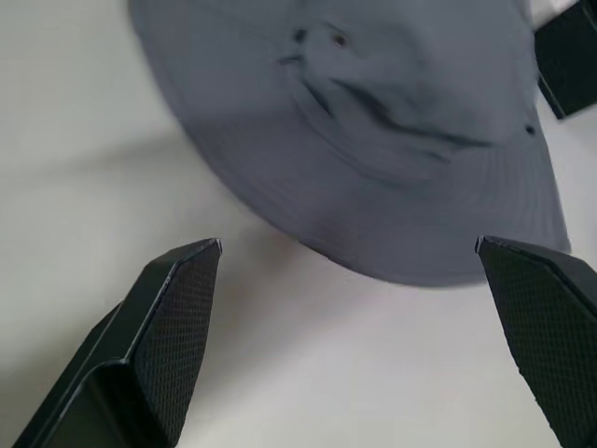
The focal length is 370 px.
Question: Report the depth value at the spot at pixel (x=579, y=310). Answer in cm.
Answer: 6.3 cm or so.

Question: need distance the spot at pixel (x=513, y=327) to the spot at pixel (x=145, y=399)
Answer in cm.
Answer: Somewhere around 8.0 cm.

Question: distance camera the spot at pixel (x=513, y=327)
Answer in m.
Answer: 0.086 m or so.

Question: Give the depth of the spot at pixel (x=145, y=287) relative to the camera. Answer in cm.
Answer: It's roughly 6.9 cm from the lens.

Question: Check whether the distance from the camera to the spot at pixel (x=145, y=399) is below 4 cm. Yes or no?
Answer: no

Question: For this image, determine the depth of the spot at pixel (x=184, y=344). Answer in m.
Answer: I'd estimate 0.074 m.

